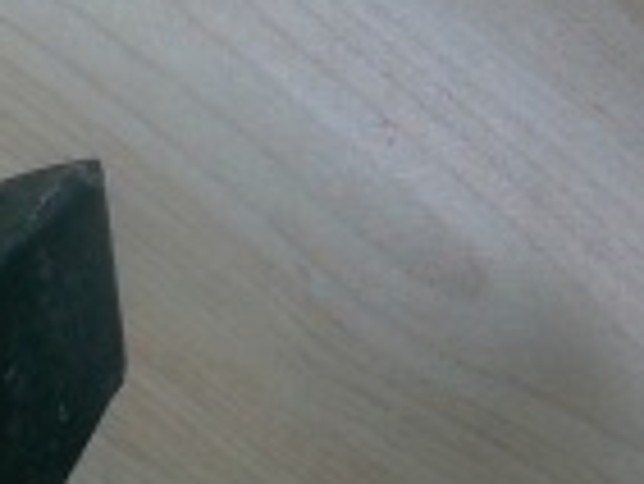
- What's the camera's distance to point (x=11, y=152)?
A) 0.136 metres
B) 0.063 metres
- A
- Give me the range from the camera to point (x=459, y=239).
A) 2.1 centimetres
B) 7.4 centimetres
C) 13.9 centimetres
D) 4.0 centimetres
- C
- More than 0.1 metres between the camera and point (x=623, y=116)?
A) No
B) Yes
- B
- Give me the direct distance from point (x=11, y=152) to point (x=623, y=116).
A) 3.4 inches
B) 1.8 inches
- A
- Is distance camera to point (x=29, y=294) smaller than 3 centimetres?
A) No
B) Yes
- A
